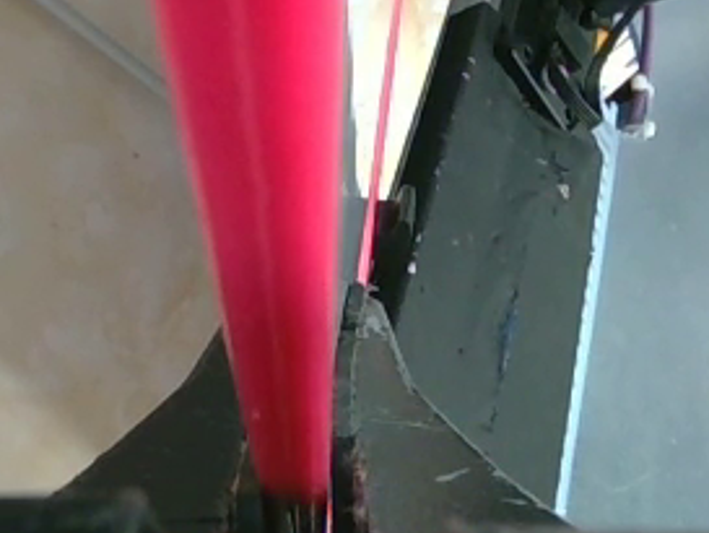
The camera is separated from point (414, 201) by 37.8 cm.
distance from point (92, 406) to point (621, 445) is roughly 30.6 cm
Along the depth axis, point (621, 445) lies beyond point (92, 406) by 23.9 cm.
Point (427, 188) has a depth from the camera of 38.3 cm.
